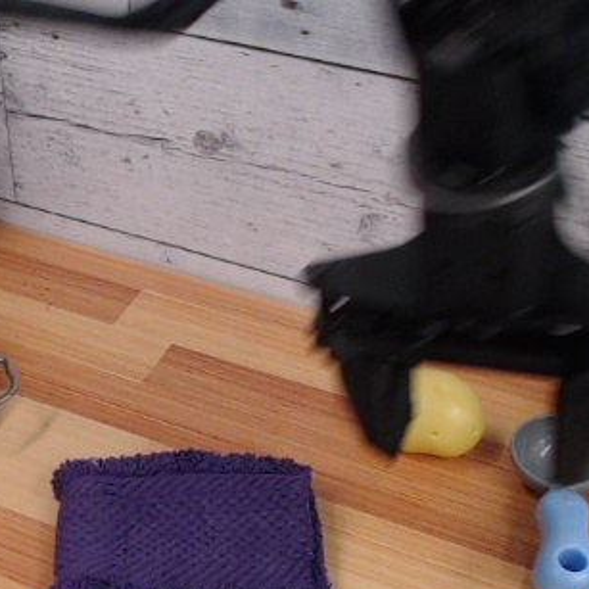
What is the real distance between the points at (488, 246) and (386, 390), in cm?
6.5
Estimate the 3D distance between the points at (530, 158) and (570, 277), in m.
0.05
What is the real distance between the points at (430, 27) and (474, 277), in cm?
6.8
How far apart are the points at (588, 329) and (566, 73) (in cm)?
8.4
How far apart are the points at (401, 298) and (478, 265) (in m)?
0.03
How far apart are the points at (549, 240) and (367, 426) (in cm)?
7.9
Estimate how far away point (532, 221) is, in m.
0.30
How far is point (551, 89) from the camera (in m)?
0.26
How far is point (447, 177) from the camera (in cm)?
29.2
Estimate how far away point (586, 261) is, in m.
0.33
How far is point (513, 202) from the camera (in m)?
0.28
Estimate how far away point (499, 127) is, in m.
0.27
